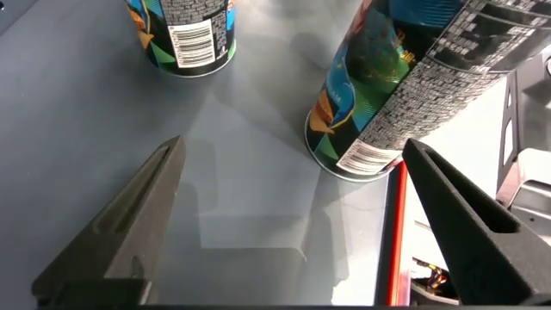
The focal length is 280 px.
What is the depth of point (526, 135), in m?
0.389
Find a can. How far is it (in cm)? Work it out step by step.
Position in the image: (186, 27)
Edge pixels: (139, 38), (234, 38)
Span in pixels = 234 - 139 = 95 px
Actual span ≈ 6.0 cm
Depth = focal length × actual span / span in pixels = 280 × 6.0 / 95 = 17.7 cm
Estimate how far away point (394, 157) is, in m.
0.152
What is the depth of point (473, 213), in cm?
8.5
